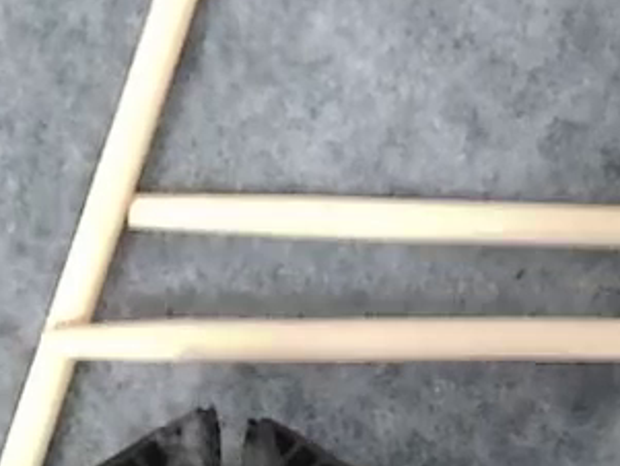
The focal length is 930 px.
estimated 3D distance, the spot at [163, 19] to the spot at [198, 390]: 5.1cm
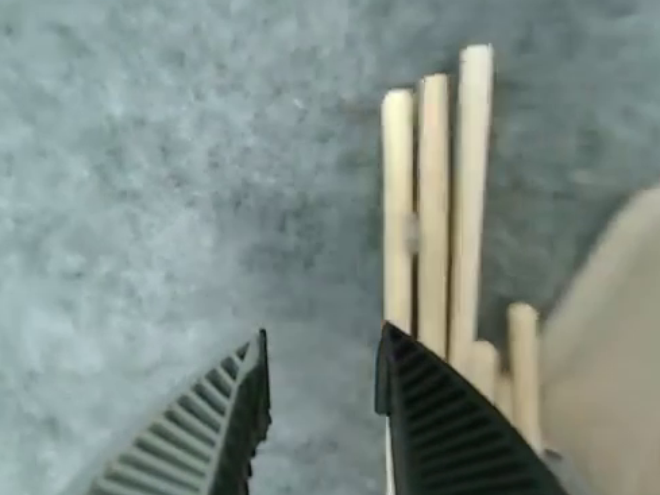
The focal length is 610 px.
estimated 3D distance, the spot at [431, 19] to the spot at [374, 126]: 2.5cm
